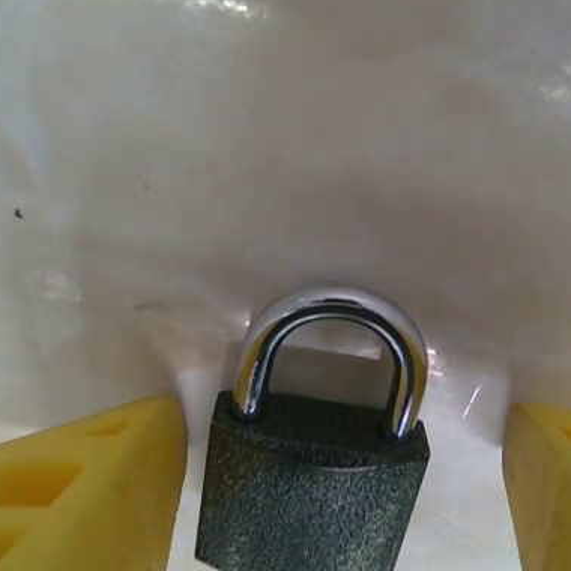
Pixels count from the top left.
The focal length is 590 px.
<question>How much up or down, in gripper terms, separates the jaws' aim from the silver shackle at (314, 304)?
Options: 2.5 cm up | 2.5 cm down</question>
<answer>2.5 cm up</answer>
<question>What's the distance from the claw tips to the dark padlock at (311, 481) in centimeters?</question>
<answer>1.1 cm</answer>
